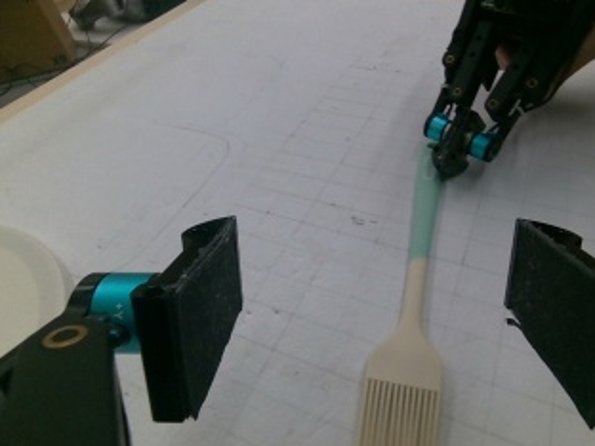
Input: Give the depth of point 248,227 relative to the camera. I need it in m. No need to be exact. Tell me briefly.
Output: Point 248,227 appears at a camera distance of 0.25 m.
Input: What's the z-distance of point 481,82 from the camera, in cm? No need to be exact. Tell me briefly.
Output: The depth of point 481,82 is 24 cm.
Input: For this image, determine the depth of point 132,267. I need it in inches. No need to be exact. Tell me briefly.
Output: Measured from the camera, point 132,267 is 9 in away.
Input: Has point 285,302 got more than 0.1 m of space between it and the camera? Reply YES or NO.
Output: YES.
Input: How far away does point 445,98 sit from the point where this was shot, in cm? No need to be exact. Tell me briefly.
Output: From the viewpoint of this photo, point 445,98 is 25 cm away.
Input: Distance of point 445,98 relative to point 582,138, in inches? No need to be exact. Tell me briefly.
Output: The 3D distance between point 582,138 and point 445,98 comes to 4 in.
